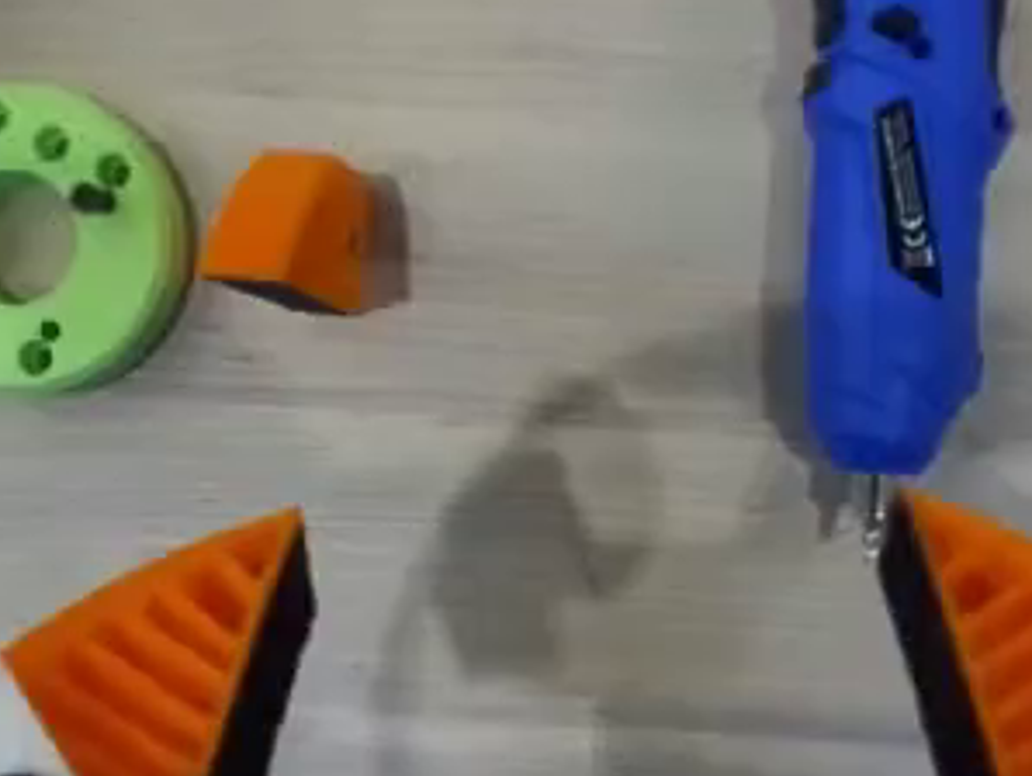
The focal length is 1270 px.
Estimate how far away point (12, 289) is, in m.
0.376
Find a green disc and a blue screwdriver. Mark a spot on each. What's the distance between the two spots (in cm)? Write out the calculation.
Green disc: at (5, 140), depth ≈ 35.7 cm
Blue screwdriver: at (905, 105), depth ≈ 32.6 cm
Gap in the image plane ≈ 24.5 cm
Depth gap = 35.7 - 32.6 = 3.1 cm
Distance = √(gap in the image plane² + depth gap²) = √(24.5² + 3.1²) = 24.7 cm
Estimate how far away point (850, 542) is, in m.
0.371
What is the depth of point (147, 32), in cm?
37.4
